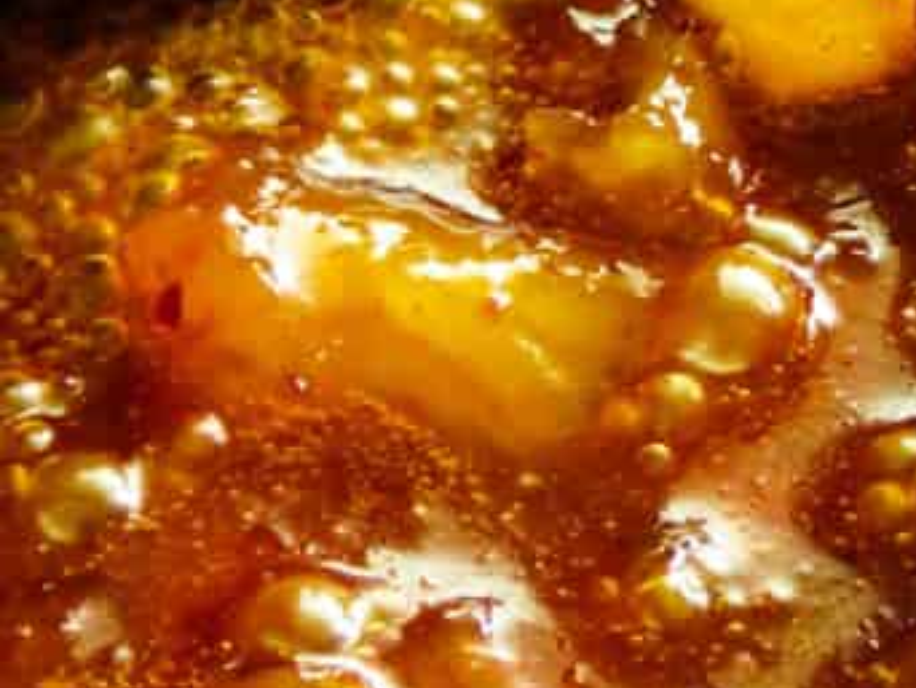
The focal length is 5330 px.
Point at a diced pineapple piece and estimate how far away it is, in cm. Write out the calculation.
Location: (381, 309)
Endpoints: (124, 266), (644, 357)
Size in the image = sqrt((644 - 124)^2 + (357 - 266)^2) = 528 px
Real size ≈ 3.0 cm
Depth = focal length * real size / size in the image = 5330 * 3.0 / 528 = 30.3 cm
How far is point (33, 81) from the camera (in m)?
0.327
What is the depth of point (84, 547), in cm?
30.5
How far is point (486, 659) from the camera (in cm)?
30.0
